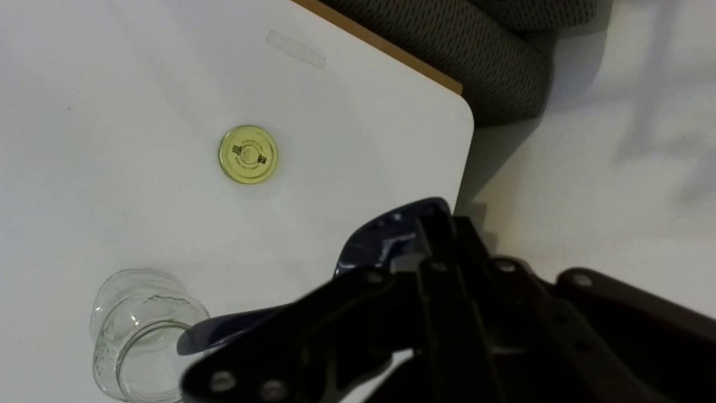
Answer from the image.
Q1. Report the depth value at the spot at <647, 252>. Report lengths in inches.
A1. 26.6

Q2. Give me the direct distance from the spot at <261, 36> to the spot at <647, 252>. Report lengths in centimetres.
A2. 61.7

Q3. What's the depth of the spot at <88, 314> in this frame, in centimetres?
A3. 44.9

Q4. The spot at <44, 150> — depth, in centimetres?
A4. 42.6

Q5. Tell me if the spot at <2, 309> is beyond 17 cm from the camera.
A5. yes

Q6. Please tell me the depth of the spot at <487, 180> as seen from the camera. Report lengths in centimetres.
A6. 97.2

